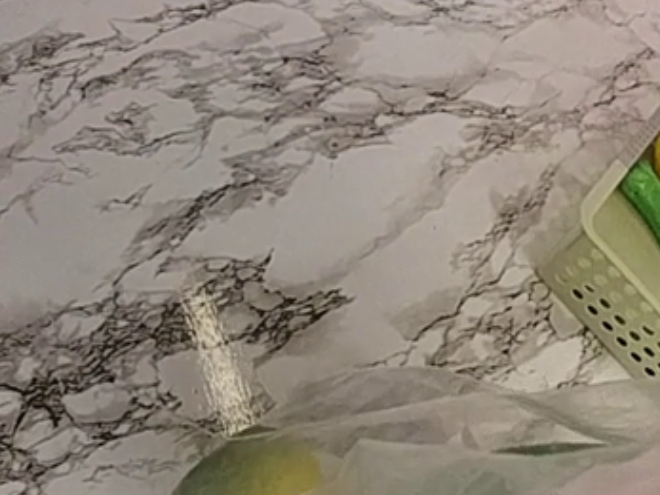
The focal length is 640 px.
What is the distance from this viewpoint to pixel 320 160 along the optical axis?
1.414 feet

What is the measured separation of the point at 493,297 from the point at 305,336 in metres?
0.129

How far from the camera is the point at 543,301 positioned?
421 mm

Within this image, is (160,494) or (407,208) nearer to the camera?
(160,494)

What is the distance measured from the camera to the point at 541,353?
1.331 ft

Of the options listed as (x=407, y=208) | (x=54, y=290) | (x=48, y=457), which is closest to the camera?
(x=48, y=457)

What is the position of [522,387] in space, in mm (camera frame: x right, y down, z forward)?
(124, 89, 394)

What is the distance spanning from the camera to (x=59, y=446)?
33.1cm

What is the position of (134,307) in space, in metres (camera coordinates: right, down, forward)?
(-0.117, 0.034, 0.371)

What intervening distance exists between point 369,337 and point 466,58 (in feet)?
0.812

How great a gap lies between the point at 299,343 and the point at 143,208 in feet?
0.429

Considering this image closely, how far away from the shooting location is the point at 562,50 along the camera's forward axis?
0.521m

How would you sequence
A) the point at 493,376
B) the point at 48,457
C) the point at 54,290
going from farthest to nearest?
the point at 493,376
the point at 54,290
the point at 48,457

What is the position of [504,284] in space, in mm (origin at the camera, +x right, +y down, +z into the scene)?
(117, 24, 420)

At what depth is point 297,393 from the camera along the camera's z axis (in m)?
0.368

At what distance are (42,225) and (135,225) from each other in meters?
0.061

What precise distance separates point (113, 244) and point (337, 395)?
0.542 ft

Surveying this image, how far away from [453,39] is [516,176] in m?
0.130

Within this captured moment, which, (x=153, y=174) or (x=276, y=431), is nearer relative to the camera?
(x=276, y=431)

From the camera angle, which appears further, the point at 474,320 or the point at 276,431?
the point at 474,320

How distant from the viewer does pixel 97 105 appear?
0.419 m

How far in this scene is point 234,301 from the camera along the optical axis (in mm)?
383

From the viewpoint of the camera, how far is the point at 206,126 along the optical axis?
426 millimetres
